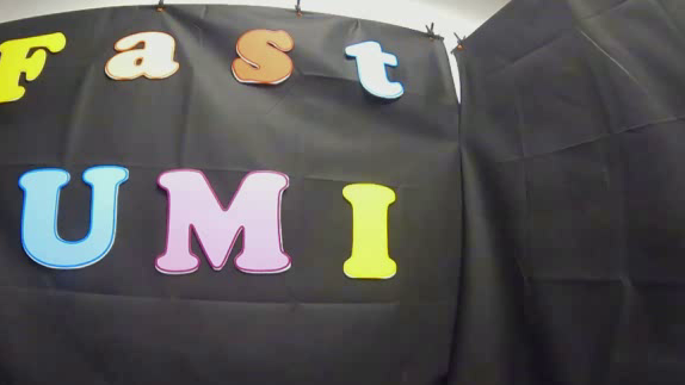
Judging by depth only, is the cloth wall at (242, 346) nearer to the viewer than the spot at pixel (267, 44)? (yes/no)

Yes

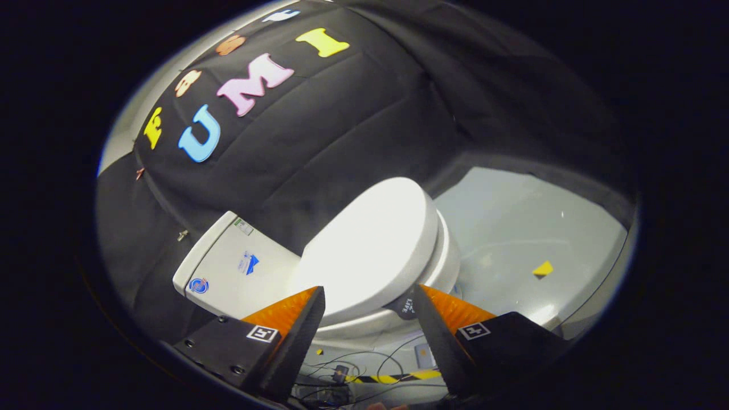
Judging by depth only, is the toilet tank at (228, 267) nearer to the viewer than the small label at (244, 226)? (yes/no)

Yes

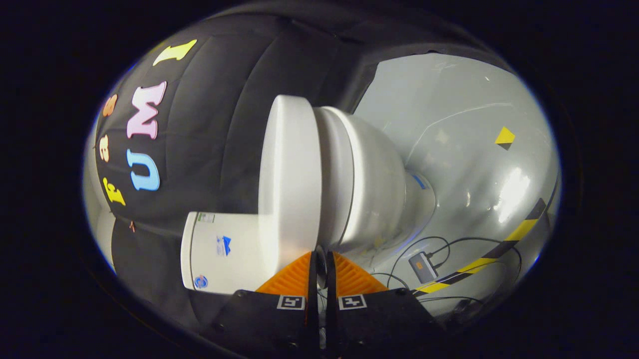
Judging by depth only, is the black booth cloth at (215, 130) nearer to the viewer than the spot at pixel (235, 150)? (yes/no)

Yes

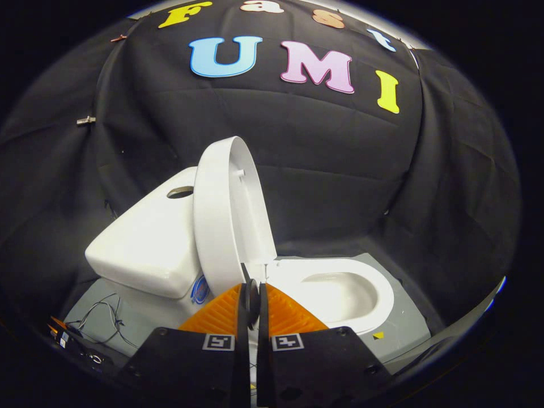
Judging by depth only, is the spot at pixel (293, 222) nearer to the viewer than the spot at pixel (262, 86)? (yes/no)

No

